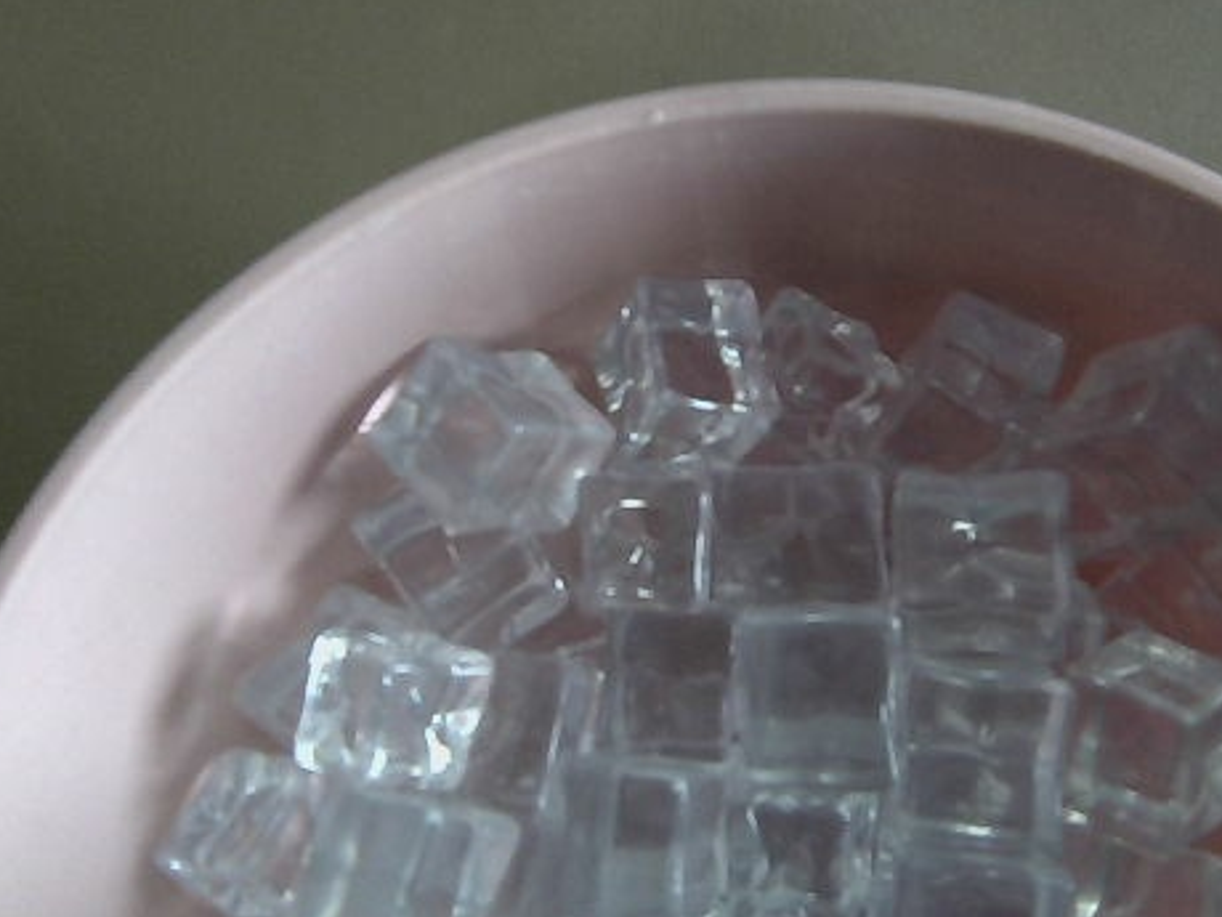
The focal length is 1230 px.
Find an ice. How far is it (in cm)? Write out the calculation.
Location: (484, 431)
Opposite edges: (416, 360), (570, 514)
Apparent span = √((570 - 416)² + (514 - 360)²) = 218 px
Actual span ≈ 3.0 cm
Distance from the camera = focal length × actual span / apparent span = 1230 × 3.0 / 218 = 16.9 cm
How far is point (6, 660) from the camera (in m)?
0.133
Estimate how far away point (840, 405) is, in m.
0.181
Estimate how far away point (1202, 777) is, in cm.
17.9
